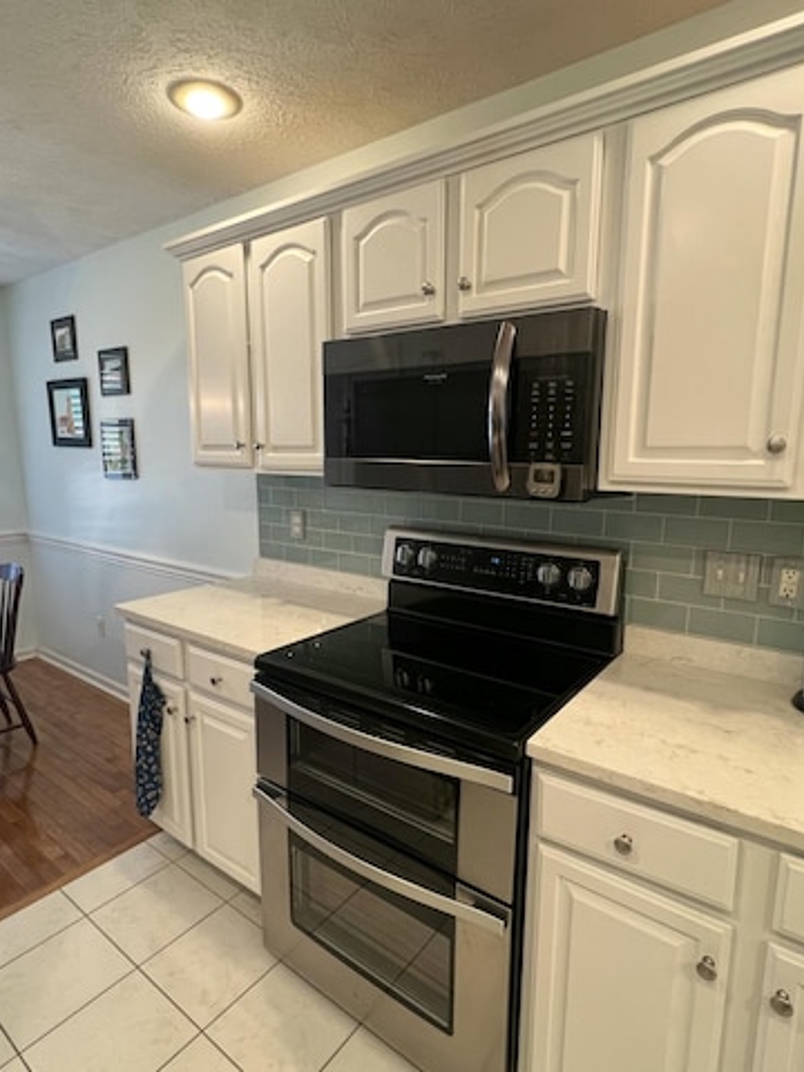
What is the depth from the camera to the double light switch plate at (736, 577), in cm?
145.6
